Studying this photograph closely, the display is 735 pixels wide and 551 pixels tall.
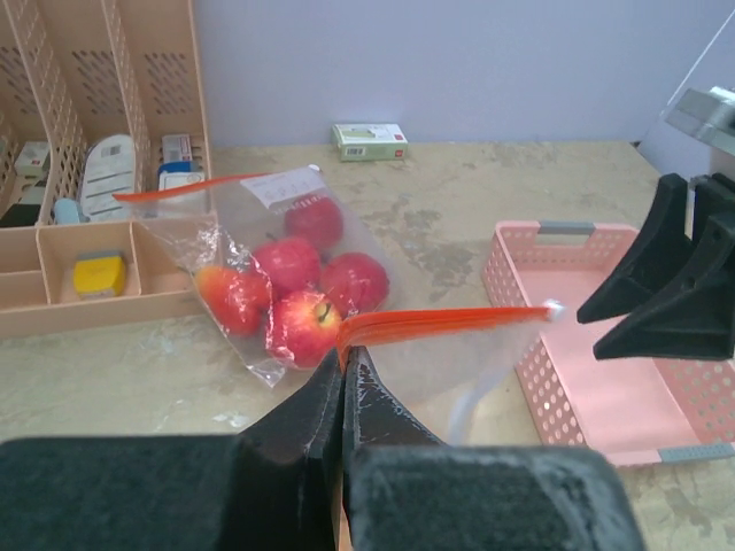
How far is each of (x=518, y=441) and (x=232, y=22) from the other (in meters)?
0.61

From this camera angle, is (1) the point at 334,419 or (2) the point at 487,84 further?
(2) the point at 487,84

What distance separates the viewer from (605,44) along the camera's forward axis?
74.0cm

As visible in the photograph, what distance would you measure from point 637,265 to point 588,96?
63.2 cm

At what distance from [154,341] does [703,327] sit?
47.6cm

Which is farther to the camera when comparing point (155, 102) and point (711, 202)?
point (155, 102)

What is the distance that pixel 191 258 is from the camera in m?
0.43

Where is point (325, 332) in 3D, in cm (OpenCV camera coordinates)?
(-4.5, 5.0, 42.7)

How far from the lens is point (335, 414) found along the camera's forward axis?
9.4cm

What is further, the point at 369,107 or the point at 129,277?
the point at 369,107

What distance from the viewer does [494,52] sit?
69.9cm

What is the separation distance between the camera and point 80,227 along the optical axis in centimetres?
43.3

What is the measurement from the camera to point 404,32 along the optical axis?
0.64 meters

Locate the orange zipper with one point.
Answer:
[454, 321]

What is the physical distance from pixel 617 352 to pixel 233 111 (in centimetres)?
59.9

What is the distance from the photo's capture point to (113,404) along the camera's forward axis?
1.363 feet

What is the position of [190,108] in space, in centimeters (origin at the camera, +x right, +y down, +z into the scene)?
(-26.3, -24.5, 63.5)

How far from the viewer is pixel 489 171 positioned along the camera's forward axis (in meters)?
0.76
